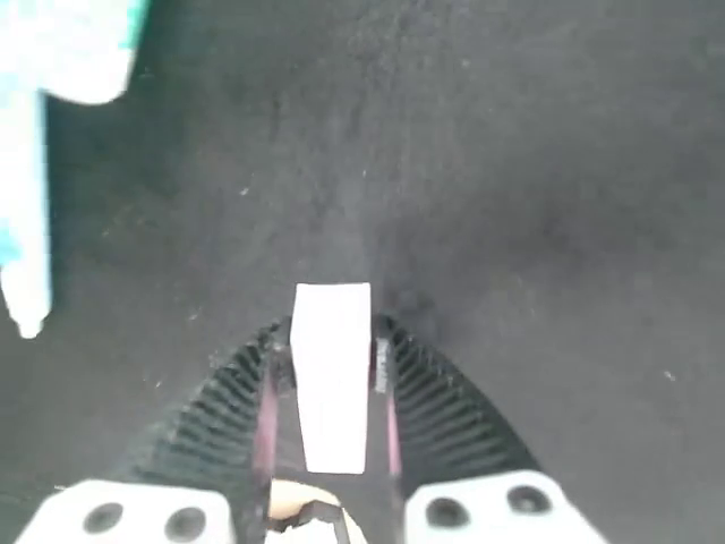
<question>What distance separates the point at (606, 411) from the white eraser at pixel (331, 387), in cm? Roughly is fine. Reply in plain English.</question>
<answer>Straight line: 11 centimeters.</answer>
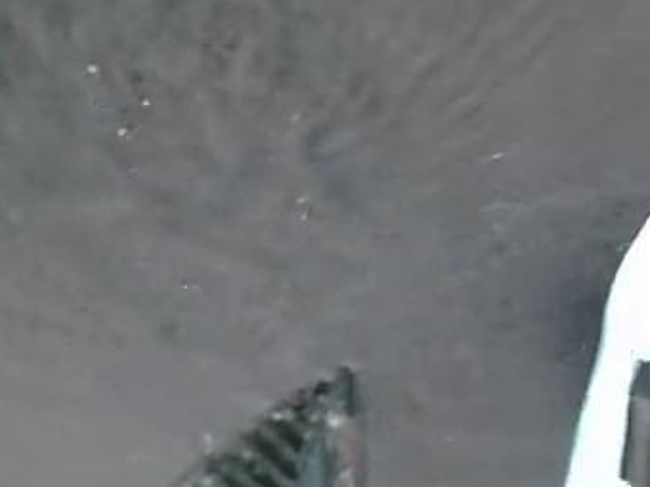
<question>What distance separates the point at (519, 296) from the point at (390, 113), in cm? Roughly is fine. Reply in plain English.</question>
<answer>Straight line: 4 centimeters.</answer>
